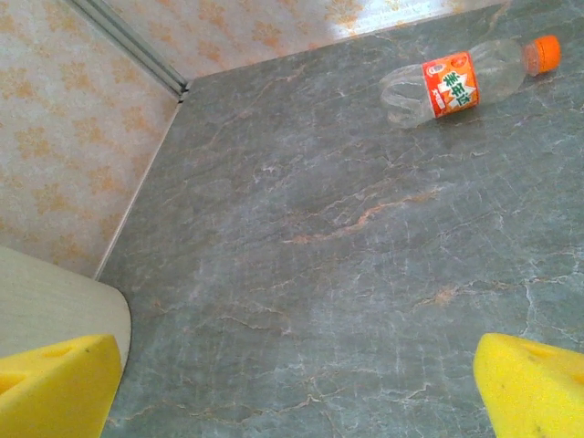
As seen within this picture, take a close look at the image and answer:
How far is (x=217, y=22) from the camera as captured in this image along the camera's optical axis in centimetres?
58.4

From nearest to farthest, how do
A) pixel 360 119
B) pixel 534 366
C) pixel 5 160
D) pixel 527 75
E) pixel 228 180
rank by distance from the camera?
pixel 534 366
pixel 527 75
pixel 360 119
pixel 228 180
pixel 5 160

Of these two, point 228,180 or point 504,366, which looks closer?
point 504,366

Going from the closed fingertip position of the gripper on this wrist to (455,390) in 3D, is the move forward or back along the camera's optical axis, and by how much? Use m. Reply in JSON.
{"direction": "forward", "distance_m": 0.176}

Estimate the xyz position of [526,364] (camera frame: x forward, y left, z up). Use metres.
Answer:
(0.074, -0.048, -0.031)

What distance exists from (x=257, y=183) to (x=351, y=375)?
272 millimetres

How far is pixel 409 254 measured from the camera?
0.33 m

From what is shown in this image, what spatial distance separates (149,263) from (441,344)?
0.42 meters

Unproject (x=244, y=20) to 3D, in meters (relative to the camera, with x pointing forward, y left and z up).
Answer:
(0.562, 0.082, 0.310)

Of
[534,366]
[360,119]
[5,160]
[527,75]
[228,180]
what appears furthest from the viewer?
[5,160]

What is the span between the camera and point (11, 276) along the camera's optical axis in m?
0.37

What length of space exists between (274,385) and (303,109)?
1.159 feet

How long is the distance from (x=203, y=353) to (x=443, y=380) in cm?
26.2

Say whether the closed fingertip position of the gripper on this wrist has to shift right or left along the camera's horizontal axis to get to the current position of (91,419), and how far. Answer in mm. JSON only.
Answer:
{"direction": "left", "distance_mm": 48}

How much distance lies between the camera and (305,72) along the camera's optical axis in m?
0.54

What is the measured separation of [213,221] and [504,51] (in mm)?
388

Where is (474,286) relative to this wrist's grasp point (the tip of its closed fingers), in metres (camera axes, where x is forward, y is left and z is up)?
(0.199, -0.147, -0.023)

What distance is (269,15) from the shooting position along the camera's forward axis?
53.6cm

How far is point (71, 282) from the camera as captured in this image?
1.443 ft

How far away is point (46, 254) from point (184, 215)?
0.938 ft

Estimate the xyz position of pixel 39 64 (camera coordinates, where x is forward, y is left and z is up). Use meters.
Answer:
(0.587, 0.425, 0.252)

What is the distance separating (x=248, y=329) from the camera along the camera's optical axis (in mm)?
392

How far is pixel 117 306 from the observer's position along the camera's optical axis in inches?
19.23

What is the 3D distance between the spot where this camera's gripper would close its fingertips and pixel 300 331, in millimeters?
277

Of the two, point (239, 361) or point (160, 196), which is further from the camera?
point (160, 196)

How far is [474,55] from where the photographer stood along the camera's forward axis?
324 millimetres

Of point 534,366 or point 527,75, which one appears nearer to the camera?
point 534,366
